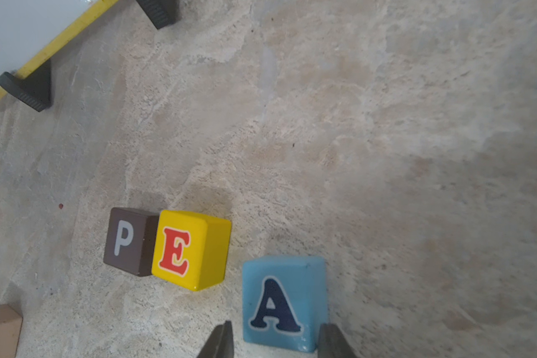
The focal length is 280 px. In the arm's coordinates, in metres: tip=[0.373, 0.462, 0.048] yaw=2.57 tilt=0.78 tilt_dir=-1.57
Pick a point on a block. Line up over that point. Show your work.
Block: pixel (283, 301)
Spot straight below the gripper: (278, 336)
Error right in the image ≈ 0.001 m
Error up in the image ≈ 0.011 m
Image right, in the arm's axes = (cos(yaw), sin(yaw)) = (cos(2.57), sin(2.57)) = (-0.841, 0.541)
Image up, in the arm's axes = (-sin(yaw), cos(yaw)) = (-0.541, -0.841)
Move = error right × image right + error up × image up = 0.001 × (-0.841, 0.541) + 0.011 × (-0.541, -0.841) = (-0.007, -0.009) m
New position = tip + move = (0.373, 0.462) + (-0.007, -0.009) = (0.366, 0.453) m
Distance to move = √((-0.007)² + (-0.009)²) = 0.011 m
Lined up to begin with (within 0.02 m)? 0.011 < 0.02, so yes
